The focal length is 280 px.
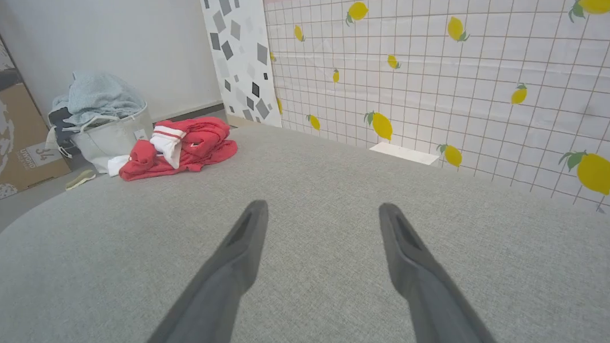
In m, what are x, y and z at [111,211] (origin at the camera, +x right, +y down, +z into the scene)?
(-0.249, 0.051, 0.367)

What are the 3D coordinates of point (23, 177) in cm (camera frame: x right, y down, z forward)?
(-139.0, 3.0, 138.8)

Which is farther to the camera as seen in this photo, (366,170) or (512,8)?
(512,8)

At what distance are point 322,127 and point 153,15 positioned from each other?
53.52 inches

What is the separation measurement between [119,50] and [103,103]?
0.559 meters

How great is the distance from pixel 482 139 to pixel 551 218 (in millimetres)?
570

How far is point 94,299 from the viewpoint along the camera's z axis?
0.246m

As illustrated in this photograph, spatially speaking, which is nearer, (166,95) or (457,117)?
(457,117)

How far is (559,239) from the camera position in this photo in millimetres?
240

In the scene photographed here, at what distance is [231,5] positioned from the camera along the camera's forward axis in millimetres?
1327

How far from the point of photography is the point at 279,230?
0.927 ft

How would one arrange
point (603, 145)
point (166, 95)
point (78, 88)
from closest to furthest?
point (603, 145) < point (78, 88) < point (166, 95)

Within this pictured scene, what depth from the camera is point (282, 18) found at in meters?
1.130

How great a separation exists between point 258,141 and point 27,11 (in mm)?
1662

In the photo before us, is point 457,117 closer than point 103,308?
No

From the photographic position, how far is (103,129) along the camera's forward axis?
1.317 m

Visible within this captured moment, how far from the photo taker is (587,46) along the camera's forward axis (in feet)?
1.798

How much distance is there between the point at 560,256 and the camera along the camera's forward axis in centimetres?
22.2

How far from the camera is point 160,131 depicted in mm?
439

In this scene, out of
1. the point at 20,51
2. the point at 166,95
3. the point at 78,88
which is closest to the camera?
the point at 78,88

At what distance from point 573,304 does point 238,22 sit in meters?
1.484

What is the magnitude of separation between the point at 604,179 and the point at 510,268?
2.139ft

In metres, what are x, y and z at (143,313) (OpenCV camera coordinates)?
(-0.129, 0.114, 0.223)
